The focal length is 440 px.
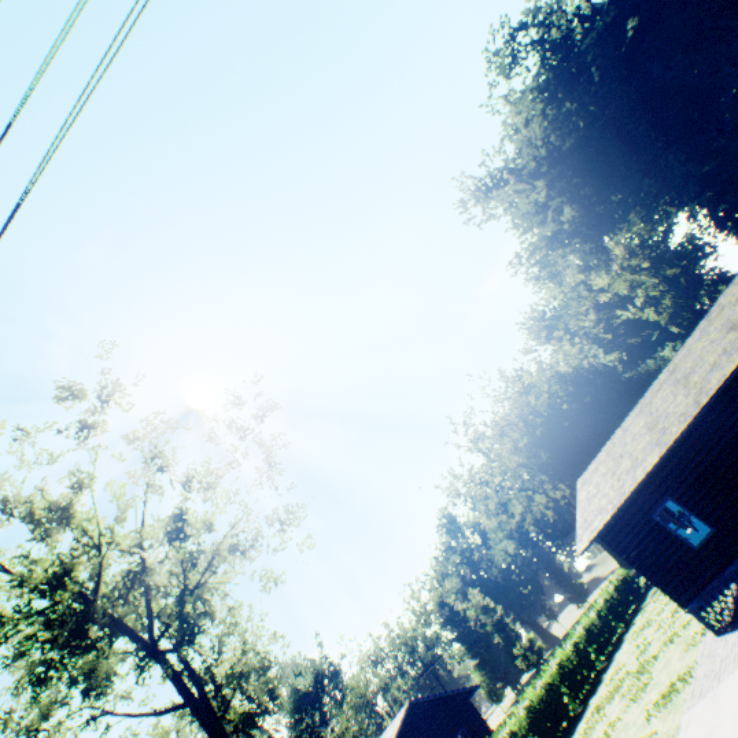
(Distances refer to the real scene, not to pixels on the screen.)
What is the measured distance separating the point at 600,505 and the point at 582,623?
2172 centimetres

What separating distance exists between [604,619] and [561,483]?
12120mm

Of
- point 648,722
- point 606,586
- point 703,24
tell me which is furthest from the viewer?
point 606,586

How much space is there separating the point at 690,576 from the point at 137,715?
2180cm

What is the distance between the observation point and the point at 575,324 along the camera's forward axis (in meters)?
57.1

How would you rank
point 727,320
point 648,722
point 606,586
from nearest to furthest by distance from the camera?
point 648,722, point 727,320, point 606,586

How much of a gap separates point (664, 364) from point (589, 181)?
62.7 ft

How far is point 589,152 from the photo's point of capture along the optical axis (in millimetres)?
36902

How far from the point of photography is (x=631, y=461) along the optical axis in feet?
59.4

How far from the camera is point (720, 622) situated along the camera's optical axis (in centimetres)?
1693

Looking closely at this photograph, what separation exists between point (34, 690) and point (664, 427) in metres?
26.7

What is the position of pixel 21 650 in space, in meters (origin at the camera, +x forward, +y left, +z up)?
(16.84, 13.15, -10.55)

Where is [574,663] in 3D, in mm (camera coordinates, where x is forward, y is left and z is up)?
(31072, -13604, -19386)

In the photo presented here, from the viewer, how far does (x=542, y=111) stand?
3571 cm

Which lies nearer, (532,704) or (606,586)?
(532,704)

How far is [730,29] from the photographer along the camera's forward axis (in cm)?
2712

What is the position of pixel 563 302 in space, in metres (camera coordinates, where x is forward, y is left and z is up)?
(56.87, -24.88, 8.87)

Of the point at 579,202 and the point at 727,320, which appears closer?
the point at 727,320

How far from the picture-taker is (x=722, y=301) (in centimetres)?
1912

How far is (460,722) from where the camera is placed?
106ft

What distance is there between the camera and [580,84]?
34422mm

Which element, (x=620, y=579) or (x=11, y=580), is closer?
(x=11, y=580)

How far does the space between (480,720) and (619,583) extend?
17.9 meters
